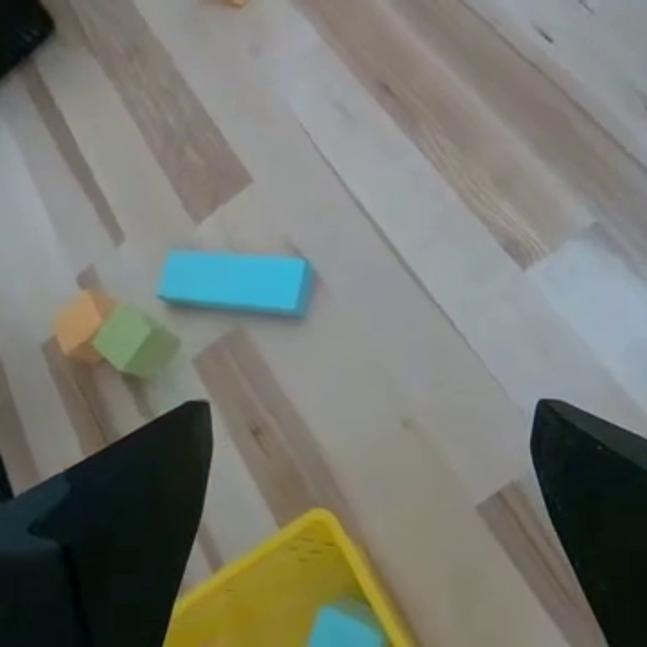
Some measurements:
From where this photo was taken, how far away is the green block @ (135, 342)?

32.5 cm

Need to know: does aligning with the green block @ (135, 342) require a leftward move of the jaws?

yes

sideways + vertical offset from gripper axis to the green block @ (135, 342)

left by 11.4 cm, down by 6.6 cm

